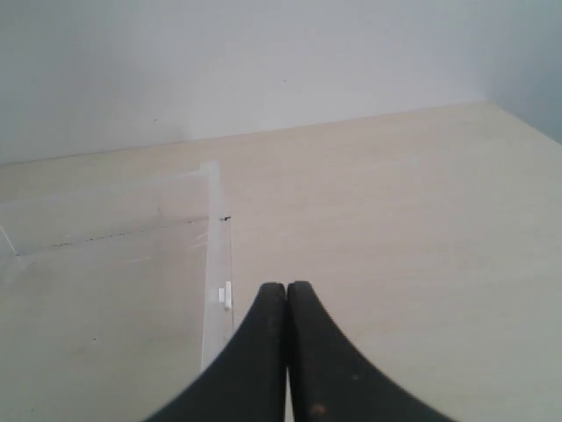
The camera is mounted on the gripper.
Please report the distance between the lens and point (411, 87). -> 70.7 centimeters
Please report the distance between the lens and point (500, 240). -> 42.5 centimeters
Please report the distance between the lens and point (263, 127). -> 70.7 centimeters
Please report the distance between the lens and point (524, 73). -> 72.3 centimeters
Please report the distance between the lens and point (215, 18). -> 59.5 centimeters
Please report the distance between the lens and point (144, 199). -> 46.1 centimeters
